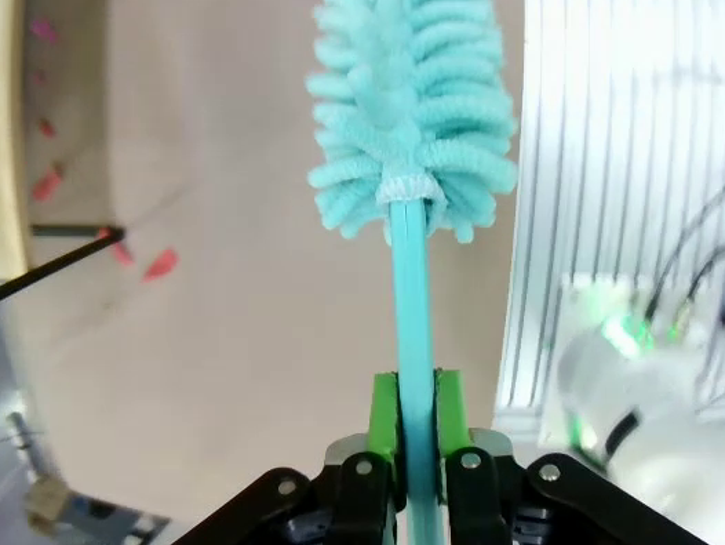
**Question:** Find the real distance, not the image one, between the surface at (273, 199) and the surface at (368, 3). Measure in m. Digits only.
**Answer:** 0.349

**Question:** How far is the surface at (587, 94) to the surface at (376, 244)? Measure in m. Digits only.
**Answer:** 0.319

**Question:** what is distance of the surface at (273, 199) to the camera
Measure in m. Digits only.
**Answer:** 0.463

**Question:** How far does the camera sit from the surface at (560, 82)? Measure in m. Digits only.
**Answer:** 0.527

